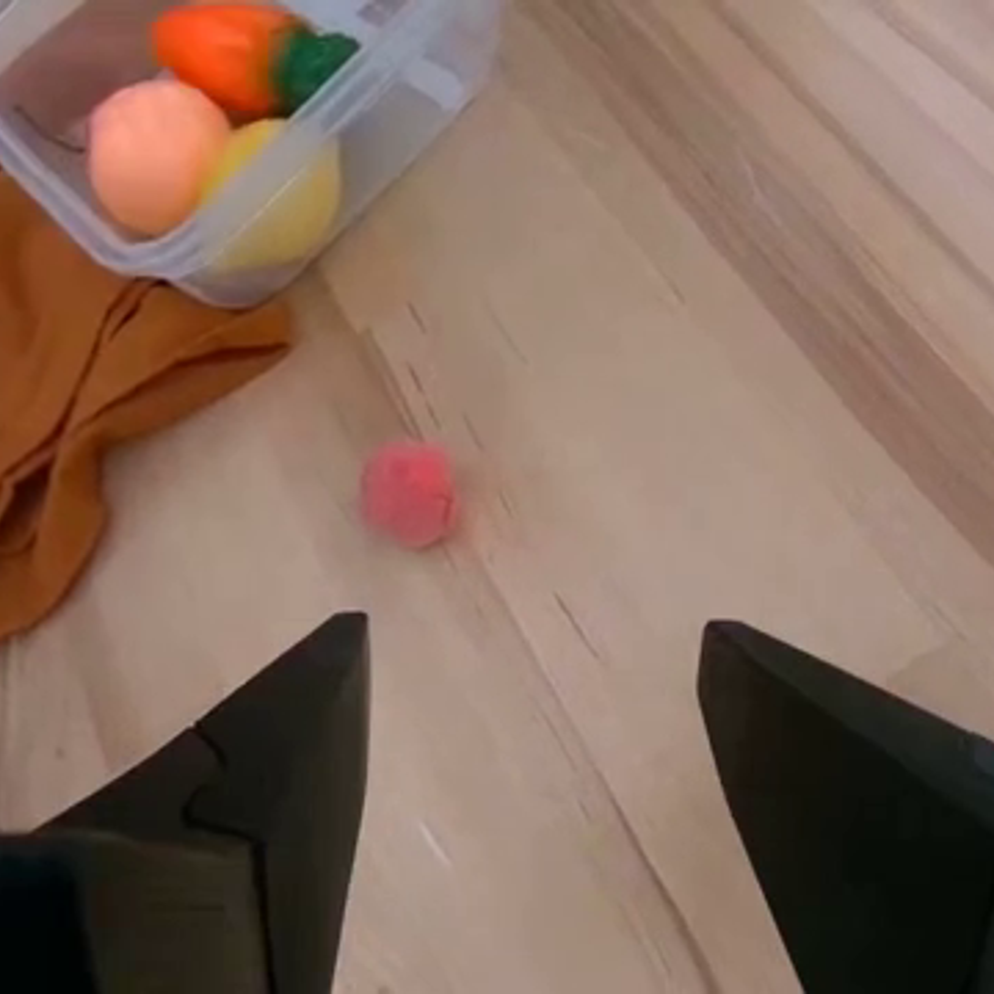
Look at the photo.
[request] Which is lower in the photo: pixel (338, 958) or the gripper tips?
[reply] Pixel (338, 958)
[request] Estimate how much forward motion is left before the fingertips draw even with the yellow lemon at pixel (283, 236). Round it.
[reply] 21 centimetres
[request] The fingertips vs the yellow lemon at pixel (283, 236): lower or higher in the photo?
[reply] Lower
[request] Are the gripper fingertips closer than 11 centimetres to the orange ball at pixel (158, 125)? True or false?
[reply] False
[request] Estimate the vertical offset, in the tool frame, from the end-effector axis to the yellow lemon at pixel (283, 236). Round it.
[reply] Up: 3 centimetres
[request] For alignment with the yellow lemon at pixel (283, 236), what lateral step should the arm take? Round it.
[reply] Left: 6 centimetres
